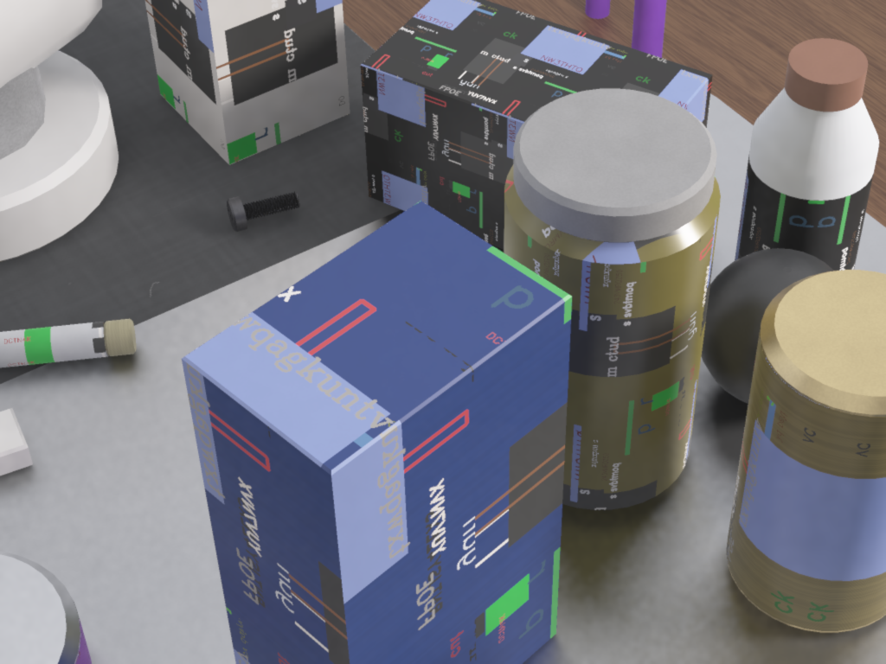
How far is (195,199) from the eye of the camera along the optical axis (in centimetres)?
79.4

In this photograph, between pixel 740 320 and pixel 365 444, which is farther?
pixel 740 320

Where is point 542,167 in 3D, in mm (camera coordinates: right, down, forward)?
(33, -54, 566)

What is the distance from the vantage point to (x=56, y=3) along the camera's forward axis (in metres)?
0.73

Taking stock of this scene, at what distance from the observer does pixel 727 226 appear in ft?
2.53

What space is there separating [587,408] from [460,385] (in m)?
0.14

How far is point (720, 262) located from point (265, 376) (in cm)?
33.0

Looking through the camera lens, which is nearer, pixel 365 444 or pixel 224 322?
pixel 365 444

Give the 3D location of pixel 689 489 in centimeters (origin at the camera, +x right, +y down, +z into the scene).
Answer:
(9.5, 6.1, 66.3)

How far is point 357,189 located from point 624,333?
9.64 inches

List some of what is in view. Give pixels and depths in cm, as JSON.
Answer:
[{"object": "box", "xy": [390, 455], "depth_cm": 46.9}, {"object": "jar", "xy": [627, 274], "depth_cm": 56.4}]

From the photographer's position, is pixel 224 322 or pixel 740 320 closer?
pixel 740 320

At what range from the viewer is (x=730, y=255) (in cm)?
75.9

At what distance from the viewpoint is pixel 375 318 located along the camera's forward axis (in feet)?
1.62

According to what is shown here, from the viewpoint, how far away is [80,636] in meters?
0.58

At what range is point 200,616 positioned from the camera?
2.051 ft

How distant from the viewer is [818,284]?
22.29 inches

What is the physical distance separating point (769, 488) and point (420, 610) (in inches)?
5.13
